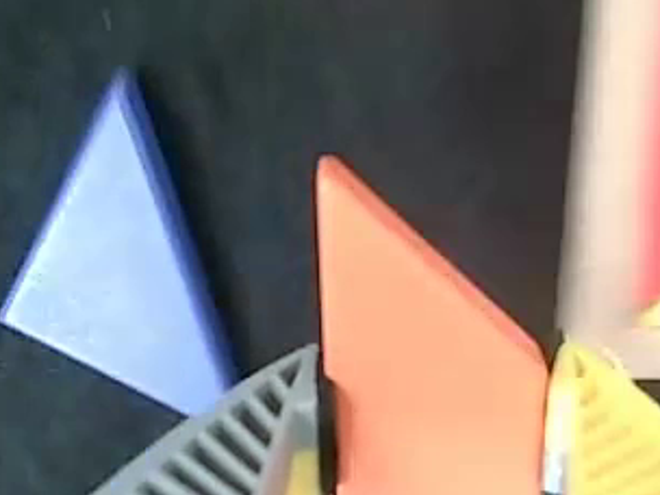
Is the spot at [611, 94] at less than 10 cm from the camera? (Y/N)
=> N
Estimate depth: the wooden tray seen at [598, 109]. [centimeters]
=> That's 15.7 cm.
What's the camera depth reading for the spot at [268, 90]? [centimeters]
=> It's roughly 16.3 cm from the lens.
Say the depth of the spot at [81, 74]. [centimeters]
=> The depth is 16.4 cm.
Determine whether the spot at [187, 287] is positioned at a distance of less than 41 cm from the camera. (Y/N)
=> Y
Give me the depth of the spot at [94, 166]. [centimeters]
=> Maybe 16.5 cm.
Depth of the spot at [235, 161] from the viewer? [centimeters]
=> It's roughly 16.8 cm from the lens.
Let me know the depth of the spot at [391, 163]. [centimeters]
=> Roughly 16.6 cm from the viewpoint.
